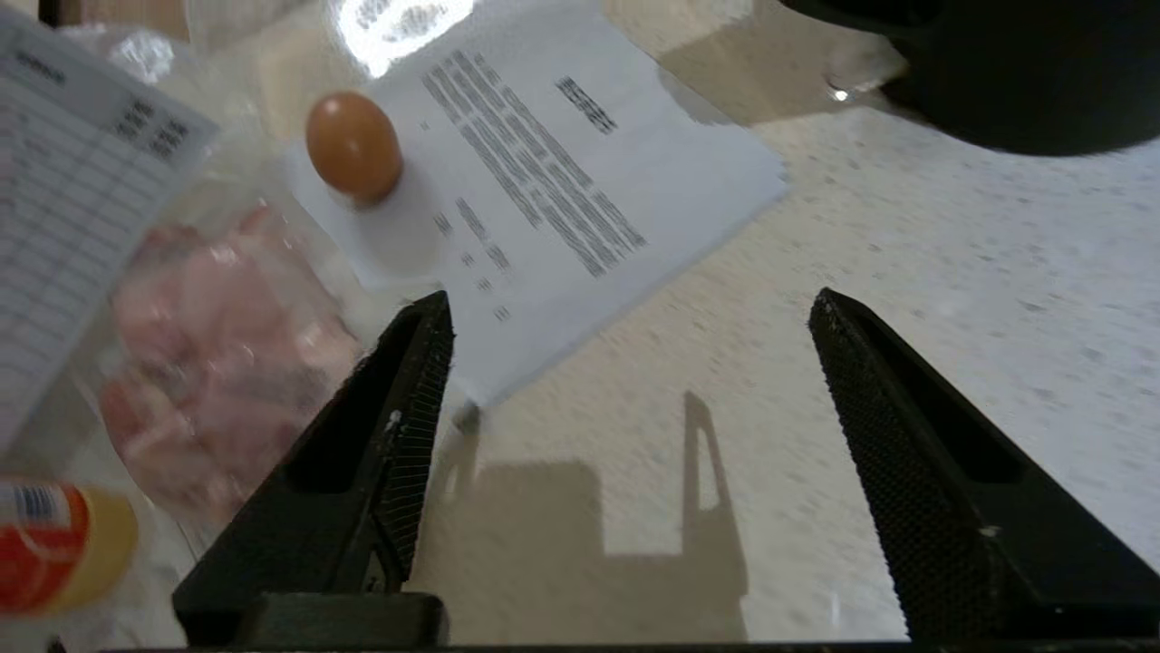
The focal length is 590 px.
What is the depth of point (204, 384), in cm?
21.5
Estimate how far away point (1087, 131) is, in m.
0.205
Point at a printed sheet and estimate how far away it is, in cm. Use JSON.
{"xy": [581, 172], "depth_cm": 26.0}
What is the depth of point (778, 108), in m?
0.246
